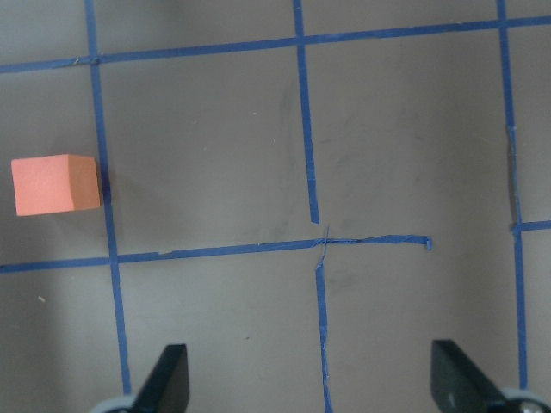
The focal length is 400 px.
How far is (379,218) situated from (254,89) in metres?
0.211

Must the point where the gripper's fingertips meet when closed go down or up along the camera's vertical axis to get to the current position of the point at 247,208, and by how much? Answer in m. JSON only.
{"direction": "up", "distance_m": 0.057}

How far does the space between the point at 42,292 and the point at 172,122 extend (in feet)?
0.854

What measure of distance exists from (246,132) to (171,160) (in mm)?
94

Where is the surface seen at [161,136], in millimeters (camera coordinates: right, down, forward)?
(-136, -85, 471)

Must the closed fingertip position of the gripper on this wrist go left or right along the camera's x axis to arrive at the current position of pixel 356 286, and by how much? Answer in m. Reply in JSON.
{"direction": "right", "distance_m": 0.084}

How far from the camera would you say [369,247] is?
0.476 metres

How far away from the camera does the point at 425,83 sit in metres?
0.465

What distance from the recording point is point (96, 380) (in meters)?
0.489

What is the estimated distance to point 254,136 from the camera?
0.470 meters

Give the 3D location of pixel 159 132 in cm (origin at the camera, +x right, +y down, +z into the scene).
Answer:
(-13.8, -9.0, 47.1)

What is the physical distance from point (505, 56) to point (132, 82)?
1.431 feet

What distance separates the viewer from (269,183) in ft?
1.552

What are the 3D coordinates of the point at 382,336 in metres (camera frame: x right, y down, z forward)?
(0.128, 0.156, 0.482)

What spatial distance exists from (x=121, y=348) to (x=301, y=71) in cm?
39.5

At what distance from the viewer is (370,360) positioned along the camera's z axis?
0.484 meters

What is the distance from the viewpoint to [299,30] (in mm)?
463

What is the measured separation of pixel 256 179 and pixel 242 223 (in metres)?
0.055

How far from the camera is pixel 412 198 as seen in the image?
1.549 ft

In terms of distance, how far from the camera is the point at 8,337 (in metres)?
0.487

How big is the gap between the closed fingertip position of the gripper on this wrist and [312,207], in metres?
0.320

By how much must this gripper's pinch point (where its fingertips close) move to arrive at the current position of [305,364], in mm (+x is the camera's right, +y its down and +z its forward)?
(22, 132, 324)
